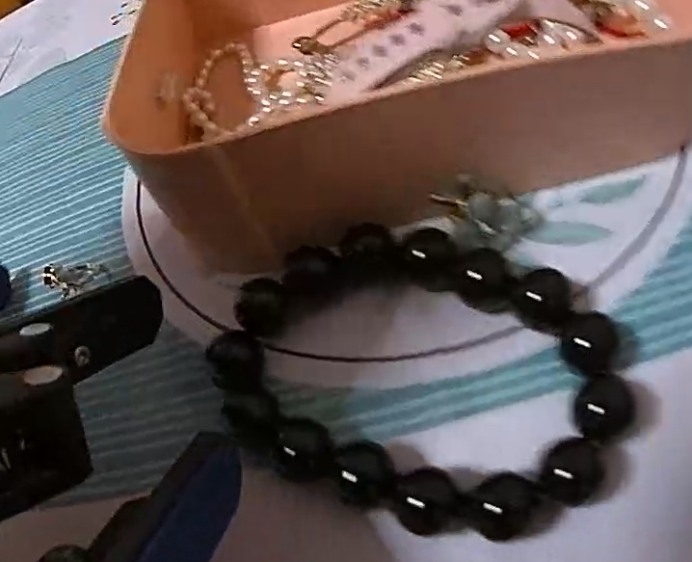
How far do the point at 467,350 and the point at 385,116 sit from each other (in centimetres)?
5.9

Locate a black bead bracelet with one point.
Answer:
(432, 375)

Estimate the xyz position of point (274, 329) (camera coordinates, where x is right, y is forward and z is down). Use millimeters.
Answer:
(-18, 150, 12)

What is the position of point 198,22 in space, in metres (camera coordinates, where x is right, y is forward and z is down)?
(-0.065, 0.223, -0.104)

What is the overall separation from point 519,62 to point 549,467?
0.09 m

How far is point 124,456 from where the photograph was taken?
0.15 meters

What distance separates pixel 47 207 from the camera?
21.4cm

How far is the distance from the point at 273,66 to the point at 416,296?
0.12 metres

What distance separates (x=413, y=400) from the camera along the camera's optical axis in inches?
5.37

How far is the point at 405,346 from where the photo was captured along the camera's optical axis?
145 mm

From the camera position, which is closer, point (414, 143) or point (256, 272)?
point (414, 143)

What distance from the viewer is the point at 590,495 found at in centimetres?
11.3

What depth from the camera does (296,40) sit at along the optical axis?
21.5cm

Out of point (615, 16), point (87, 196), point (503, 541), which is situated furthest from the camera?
point (87, 196)

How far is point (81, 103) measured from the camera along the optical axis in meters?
0.25

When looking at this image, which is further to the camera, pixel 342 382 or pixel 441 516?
pixel 342 382

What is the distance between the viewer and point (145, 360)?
0.16 m

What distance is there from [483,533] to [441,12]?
115mm
